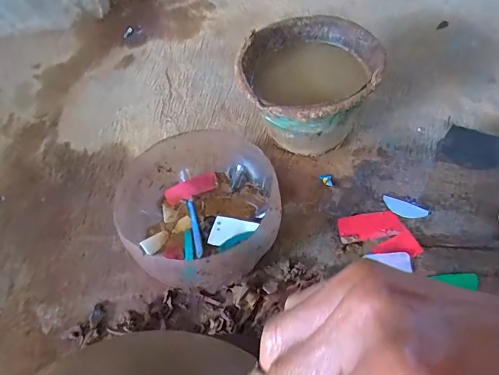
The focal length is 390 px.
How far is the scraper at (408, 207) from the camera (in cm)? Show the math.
Edges: (383, 200), (429, 214)
Actual size ≈ 8.3 cm
Size in pixels = √((429 − 383)² + (214 − 200)²) = 48 px
Depth = focal length × actual size / size in pixels = 390 × 8.3 / 48 = 67.4 cm
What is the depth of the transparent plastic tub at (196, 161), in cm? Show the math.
Edges: (112, 210), (282, 210)
Actual size ≈ 27.0 cm
Size in pixels = 282 − 112 = 170 px
Depth = focal length × actual size / size in pixels = 390 × 27.0 / 170 = 61.9 cm
